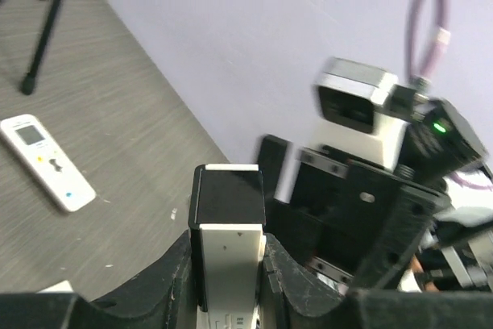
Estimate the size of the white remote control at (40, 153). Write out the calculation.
Actual size ≈ 13.2 cm
Opposite edges: (11, 118), (84, 205)
Size in pixels = √((84 − 11)² + (205 − 118)²) = 114 px
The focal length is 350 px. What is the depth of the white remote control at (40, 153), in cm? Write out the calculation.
Distance from the camera = focal length × actual size / size in pixels = 350 × 13.2 / 114 = 40.5 cm
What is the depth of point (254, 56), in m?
0.739
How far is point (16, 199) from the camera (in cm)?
39.1
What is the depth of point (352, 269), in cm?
25.6
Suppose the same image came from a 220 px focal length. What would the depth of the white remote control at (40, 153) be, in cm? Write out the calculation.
Distance from the camera = focal length × actual size / size in pixels = 220 × 13.2 / 114 = 25.5 cm
